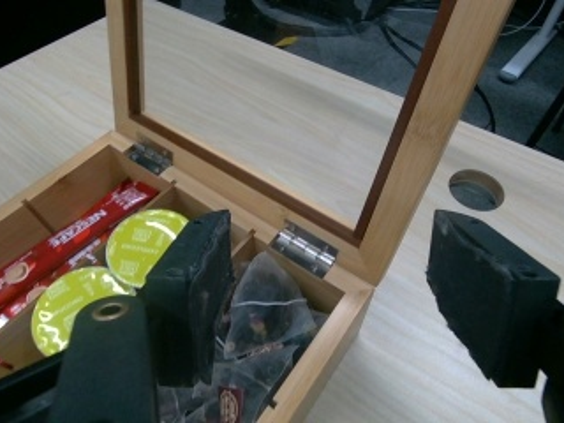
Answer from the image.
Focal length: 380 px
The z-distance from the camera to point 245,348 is 21.2 centimeters.
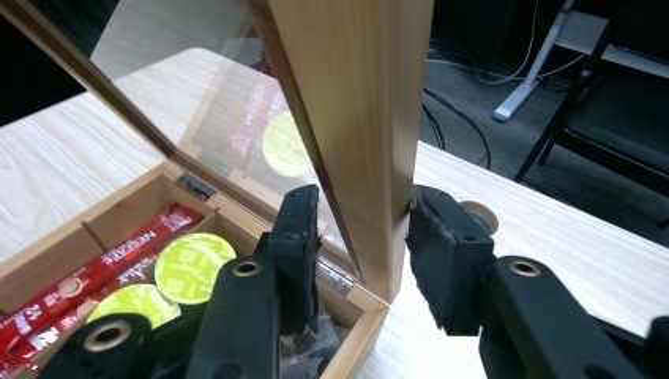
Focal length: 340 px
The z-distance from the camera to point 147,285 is 22.7 centimeters.
